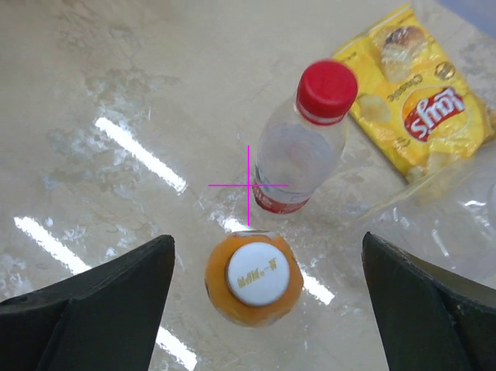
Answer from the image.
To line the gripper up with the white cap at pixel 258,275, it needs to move 0.5 cm to the left.
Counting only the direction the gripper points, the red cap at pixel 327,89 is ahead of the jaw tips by 7.3 cm.
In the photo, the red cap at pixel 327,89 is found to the right of the gripper.
